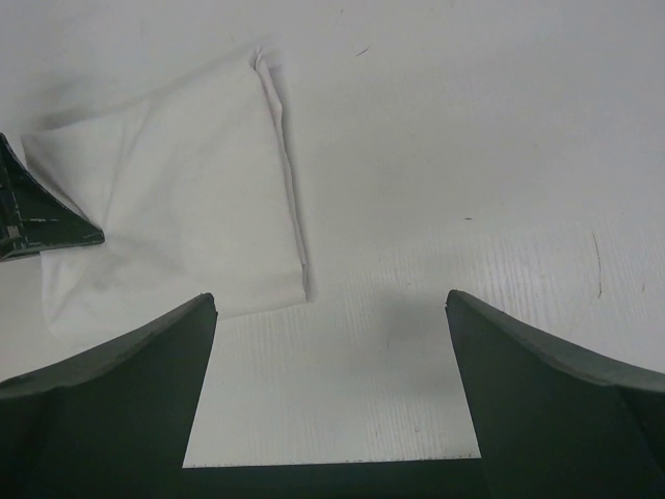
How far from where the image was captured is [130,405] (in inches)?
3.49

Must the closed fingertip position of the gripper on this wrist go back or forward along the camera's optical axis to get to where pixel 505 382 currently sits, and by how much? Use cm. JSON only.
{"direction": "back", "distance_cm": 4.9}

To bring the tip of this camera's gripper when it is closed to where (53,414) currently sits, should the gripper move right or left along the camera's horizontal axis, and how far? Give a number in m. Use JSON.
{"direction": "left", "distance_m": 0.044}

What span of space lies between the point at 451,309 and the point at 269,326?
230mm

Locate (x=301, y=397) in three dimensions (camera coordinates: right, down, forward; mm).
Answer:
(-27, 119, 339)

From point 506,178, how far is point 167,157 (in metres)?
0.307

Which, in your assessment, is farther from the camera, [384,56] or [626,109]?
[384,56]

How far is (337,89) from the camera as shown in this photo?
354 mm

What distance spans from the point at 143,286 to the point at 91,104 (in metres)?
0.205

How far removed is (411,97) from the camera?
0.337m

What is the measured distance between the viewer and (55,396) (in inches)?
2.59

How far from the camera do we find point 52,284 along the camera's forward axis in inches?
16.25

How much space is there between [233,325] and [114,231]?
15.9 centimetres

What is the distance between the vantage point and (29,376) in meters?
0.080

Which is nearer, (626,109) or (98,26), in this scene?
(626,109)

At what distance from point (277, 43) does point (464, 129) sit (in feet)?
0.622

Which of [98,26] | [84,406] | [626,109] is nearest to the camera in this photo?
[84,406]

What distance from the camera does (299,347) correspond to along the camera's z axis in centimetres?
34.3

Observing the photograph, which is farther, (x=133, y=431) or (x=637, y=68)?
(x=637, y=68)

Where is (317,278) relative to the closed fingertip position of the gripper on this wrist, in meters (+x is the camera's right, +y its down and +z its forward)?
(-0.012, 0.002, 0.195)

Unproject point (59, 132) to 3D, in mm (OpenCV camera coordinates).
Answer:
(-279, -125, 409)

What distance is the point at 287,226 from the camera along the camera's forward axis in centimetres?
35.4

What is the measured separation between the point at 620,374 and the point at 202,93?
0.402 m

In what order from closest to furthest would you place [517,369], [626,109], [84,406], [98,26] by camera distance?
[84,406]
[517,369]
[626,109]
[98,26]

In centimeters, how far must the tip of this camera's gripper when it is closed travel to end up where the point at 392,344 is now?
18.9

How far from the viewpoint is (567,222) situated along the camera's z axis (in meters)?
0.299

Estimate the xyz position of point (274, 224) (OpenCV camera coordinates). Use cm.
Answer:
(-5.2, -2.7, 35.7)
